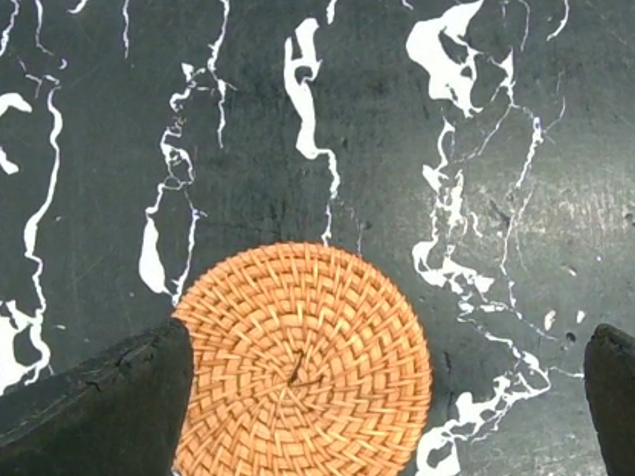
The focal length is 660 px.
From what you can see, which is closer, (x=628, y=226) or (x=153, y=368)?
(x=153, y=368)

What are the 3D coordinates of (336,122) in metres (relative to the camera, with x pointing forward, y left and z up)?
(0.244, -0.008, 0.042)

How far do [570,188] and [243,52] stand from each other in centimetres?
13.0

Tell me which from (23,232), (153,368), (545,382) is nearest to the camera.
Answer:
(153,368)

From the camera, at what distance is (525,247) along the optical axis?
23.5cm

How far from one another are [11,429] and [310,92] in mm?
179

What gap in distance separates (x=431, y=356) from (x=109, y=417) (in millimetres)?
146

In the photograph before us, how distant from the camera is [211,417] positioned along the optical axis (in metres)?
0.233

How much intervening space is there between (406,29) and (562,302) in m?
0.116

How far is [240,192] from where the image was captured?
245 mm

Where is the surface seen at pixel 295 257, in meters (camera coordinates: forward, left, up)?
(0.236, 0.007, -0.007)

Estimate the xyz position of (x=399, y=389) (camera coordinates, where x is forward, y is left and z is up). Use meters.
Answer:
(0.229, -0.029, -0.053)

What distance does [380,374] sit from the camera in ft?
0.754

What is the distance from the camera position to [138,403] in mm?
121

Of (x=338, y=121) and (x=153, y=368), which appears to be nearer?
(x=153, y=368)

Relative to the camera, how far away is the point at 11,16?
0.257 meters

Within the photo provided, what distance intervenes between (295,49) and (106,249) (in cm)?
10.0

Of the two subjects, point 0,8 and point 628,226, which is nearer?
point 628,226

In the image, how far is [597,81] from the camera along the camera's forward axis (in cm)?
23.8

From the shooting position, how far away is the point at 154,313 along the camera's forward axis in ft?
0.800

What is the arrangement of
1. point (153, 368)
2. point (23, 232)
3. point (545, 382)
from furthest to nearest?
point (23, 232) > point (545, 382) > point (153, 368)

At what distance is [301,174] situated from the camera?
244 mm

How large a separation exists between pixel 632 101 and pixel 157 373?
19.8cm
